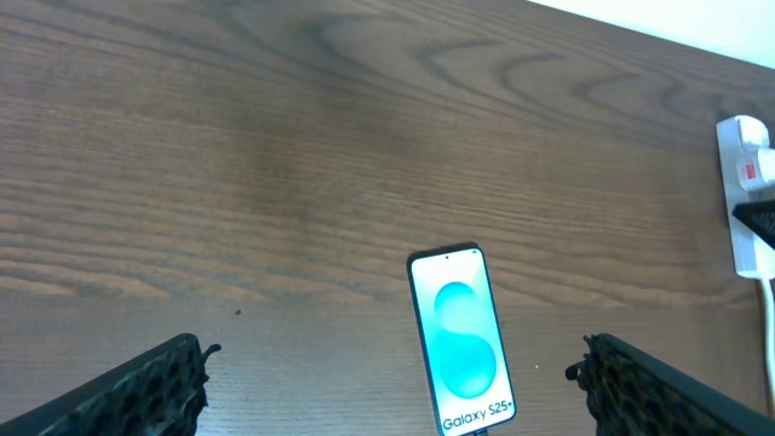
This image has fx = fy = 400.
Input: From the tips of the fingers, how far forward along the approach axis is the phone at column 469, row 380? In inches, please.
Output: Roughly 6.9 inches
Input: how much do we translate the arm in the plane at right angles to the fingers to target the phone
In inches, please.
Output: Right: 2.7 inches, then down: 8.1 inches
